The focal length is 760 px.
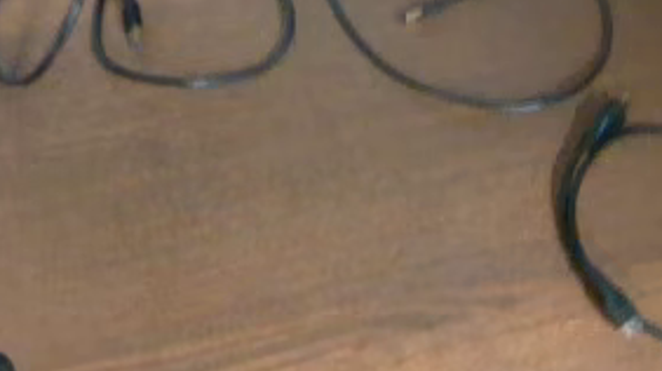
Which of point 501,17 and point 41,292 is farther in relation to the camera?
point 501,17

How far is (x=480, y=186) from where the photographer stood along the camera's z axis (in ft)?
1.670

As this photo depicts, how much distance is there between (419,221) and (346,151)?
69mm

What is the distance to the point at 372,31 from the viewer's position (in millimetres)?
556

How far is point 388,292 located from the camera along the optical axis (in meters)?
0.480

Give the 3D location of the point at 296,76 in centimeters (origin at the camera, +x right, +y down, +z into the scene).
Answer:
(-2.3, -7.8, 54.0)

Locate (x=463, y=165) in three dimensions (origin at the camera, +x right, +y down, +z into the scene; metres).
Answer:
(0.091, -0.014, 0.515)

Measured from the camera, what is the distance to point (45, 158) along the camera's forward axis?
1.683 feet

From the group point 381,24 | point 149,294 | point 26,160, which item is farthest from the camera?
point 381,24

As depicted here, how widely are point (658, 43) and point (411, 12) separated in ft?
0.626

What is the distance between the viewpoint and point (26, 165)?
51.1cm

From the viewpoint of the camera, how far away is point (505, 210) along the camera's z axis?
19.78 inches

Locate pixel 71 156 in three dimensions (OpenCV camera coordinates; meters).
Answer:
(-0.168, -0.020, 0.514)

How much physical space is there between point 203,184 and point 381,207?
0.117m

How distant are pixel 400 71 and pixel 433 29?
0.149 feet

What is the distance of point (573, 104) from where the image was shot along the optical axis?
0.535 m

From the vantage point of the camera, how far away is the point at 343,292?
0.480m

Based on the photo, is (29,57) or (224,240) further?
(29,57)

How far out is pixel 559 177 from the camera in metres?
0.512

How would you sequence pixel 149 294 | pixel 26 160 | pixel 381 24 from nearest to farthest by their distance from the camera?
pixel 149 294
pixel 26 160
pixel 381 24

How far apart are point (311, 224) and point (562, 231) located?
166mm

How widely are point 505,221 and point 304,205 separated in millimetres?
133

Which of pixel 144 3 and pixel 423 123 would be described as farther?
pixel 144 3
